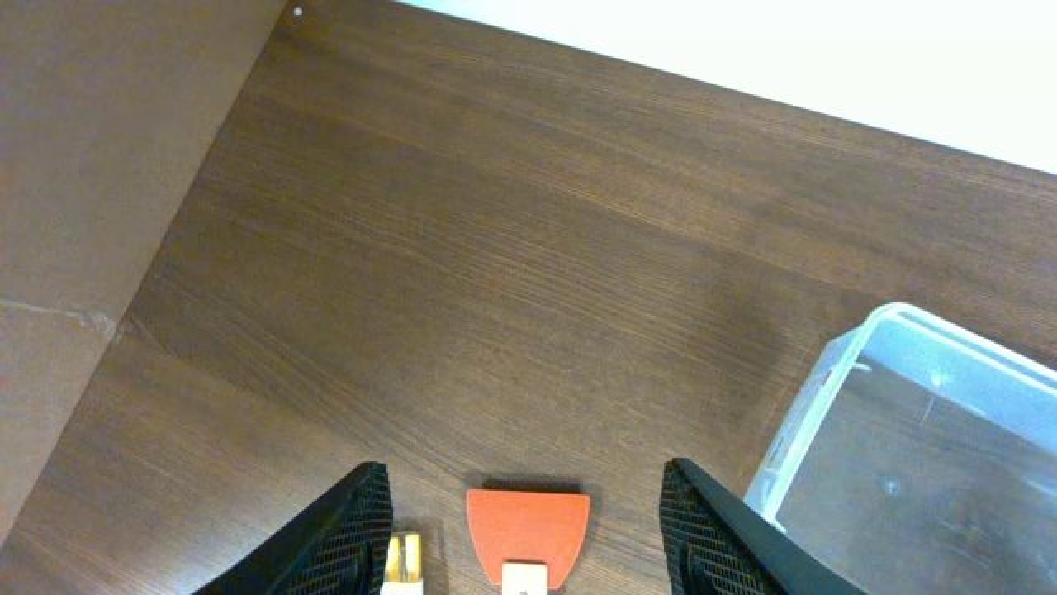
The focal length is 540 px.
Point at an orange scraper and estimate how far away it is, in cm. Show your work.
Location: (526, 523)
Edge pixels: (474, 542), (582, 542)
Size in the image = 582 − 474 = 108 px
Physical size ≈ 8.5 cm
Distance from the camera = focal length × physical size ÷ size in the image = 540 × 8.5 ÷ 108 = 42.5 cm
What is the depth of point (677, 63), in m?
0.49
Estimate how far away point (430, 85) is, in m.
0.55
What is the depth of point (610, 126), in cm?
50.5
